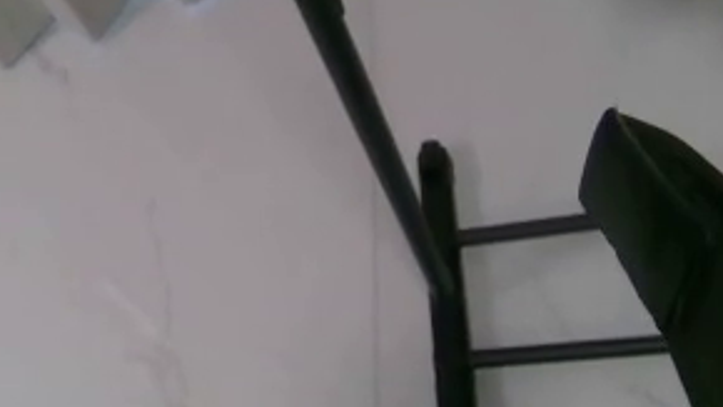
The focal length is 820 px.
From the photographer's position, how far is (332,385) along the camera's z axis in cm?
92.4

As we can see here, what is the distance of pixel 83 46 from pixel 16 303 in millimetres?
472

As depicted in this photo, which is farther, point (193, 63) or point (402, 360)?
point (193, 63)

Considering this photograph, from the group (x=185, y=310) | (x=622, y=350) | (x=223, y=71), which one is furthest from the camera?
(x=223, y=71)

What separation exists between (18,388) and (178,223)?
30.2 cm

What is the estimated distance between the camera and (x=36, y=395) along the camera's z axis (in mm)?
1005

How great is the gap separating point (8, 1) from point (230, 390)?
775 millimetres

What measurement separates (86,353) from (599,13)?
79.1 cm

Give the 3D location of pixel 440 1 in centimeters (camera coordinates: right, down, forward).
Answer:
(10.6, -28.7, 117.5)

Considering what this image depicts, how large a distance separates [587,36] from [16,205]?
2.758 ft

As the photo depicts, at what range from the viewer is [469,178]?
3.333 ft

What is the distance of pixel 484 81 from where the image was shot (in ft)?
3.554

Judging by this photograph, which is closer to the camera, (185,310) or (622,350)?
(622,350)

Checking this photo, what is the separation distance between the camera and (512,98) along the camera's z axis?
1060 mm

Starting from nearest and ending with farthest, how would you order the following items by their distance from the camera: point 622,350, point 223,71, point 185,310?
point 622,350
point 185,310
point 223,71

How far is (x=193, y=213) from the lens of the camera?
1.092 metres

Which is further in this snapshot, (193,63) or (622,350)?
(193,63)

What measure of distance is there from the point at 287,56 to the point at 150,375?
50.1cm

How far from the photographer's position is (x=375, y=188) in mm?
1034

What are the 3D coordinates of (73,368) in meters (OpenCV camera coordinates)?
(-0.372, 0.214, 1.013)

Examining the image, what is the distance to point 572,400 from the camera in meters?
0.858

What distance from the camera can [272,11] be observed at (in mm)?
1246

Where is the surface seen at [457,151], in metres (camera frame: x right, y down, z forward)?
(0.113, -0.066, 1.041)
